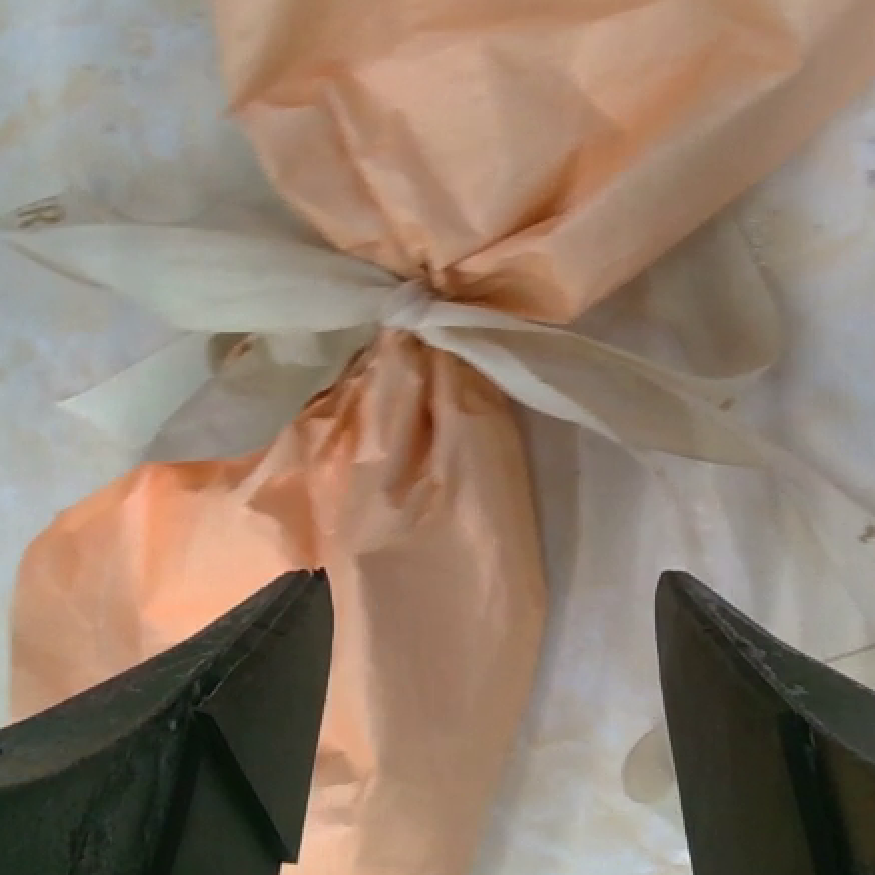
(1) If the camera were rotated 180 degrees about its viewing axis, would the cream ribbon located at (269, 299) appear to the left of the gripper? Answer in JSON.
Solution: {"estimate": "no"}
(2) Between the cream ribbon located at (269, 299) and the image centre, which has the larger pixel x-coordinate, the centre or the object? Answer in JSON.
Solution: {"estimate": "the centre"}
